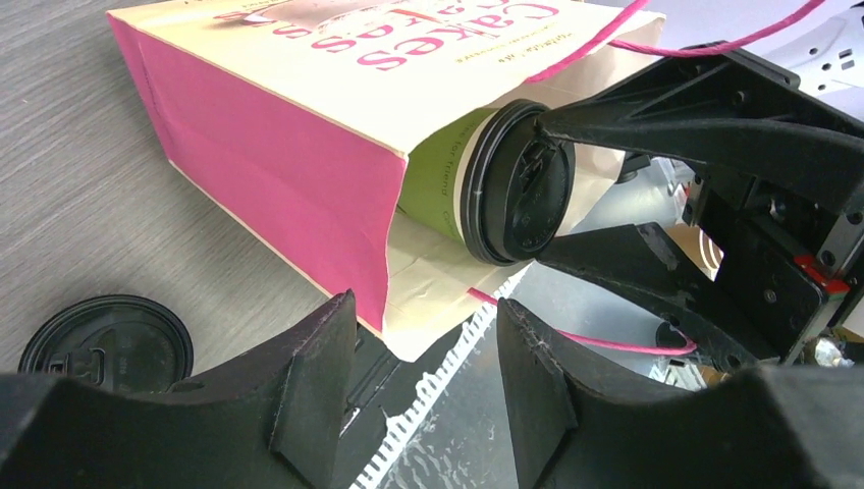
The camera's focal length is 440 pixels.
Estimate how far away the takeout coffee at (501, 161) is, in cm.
21.6
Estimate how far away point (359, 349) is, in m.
0.436
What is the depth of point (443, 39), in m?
0.220
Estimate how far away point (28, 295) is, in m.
0.294
